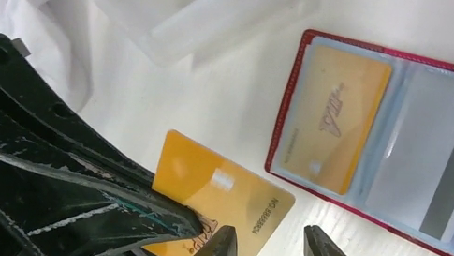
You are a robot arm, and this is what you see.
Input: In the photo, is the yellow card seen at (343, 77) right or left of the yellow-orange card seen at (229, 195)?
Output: Right
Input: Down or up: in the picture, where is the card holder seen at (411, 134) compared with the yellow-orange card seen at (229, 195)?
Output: Up
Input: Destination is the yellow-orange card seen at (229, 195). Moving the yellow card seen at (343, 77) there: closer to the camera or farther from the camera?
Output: Closer
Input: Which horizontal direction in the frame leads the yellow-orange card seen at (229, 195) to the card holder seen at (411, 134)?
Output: Right
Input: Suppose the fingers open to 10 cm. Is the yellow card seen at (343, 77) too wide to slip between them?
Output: No
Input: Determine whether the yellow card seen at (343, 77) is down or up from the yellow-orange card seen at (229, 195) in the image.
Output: Up
